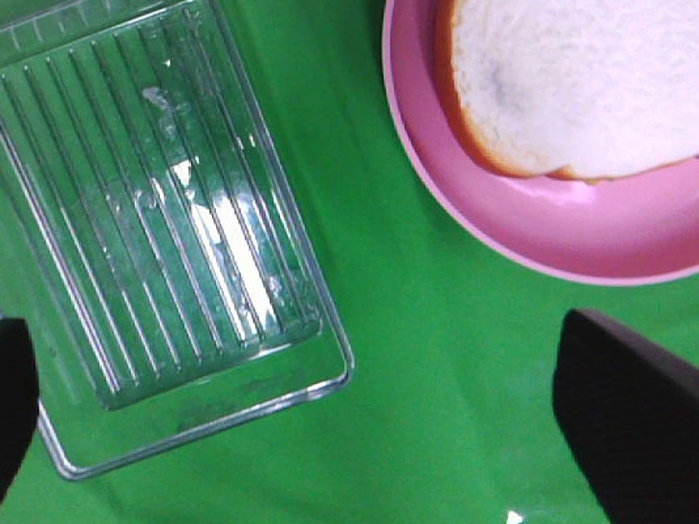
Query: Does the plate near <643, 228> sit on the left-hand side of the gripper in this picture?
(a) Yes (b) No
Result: b
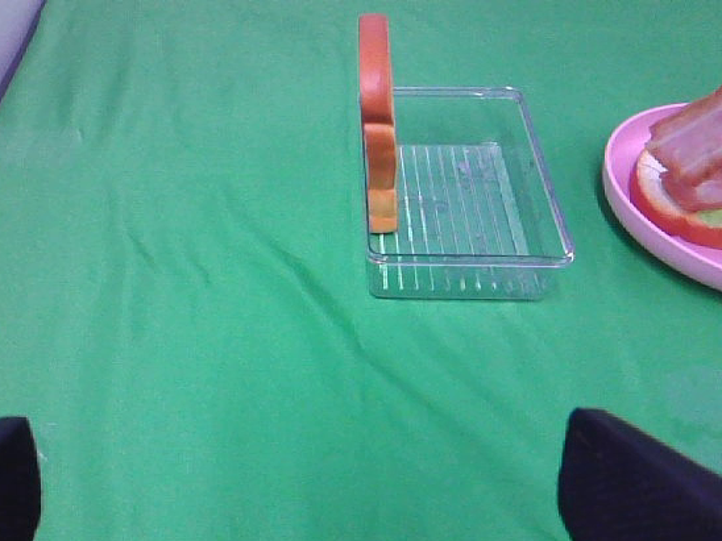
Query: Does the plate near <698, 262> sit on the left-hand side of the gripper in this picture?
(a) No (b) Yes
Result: a
